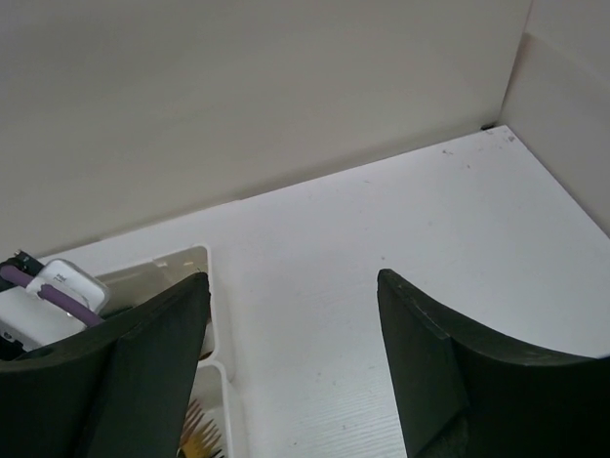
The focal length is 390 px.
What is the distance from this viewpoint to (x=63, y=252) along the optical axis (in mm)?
595

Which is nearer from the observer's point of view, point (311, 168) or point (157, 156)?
point (157, 156)

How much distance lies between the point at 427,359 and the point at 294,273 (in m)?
0.416

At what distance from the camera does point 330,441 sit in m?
0.379

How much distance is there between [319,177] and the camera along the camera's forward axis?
609mm

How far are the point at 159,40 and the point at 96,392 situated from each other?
0.420m

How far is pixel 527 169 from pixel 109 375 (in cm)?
59.7

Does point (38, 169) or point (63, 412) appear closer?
point (63, 412)

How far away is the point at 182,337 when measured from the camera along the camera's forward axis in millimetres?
117

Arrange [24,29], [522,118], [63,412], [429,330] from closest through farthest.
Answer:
1. [63,412]
2. [429,330]
3. [24,29]
4. [522,118]

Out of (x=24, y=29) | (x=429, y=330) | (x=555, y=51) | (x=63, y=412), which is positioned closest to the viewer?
(x=63, y=412)

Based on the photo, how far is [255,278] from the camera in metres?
0.508

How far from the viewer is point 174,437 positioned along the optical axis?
0.361 feet

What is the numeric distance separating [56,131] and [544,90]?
24.39 inches

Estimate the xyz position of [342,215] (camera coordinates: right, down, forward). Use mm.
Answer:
(52, -19, 547)

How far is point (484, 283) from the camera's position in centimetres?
45.0

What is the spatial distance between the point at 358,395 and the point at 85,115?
439mm

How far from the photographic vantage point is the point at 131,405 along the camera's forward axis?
8.4cm

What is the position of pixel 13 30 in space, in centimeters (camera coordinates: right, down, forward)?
(-27.9, -19.0, 36.6)

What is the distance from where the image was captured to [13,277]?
0.713 feet

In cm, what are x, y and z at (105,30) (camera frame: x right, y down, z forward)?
(-20.0, -19.9, 38.4)

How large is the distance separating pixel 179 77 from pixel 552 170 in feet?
1.671

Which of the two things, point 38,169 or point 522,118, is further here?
point 522,118
